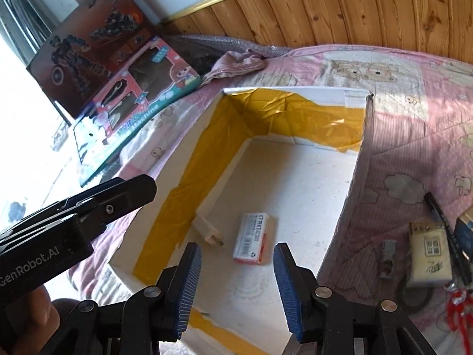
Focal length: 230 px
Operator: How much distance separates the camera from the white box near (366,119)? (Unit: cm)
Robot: 19.1 centimeters
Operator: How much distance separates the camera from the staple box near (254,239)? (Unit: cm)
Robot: 29.5 centimeters
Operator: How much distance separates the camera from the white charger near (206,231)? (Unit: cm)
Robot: 31.7 centimeters
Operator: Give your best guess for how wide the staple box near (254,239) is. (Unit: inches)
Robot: 1.6 inches
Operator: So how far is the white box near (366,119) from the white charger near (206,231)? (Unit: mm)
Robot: 249 millimeters
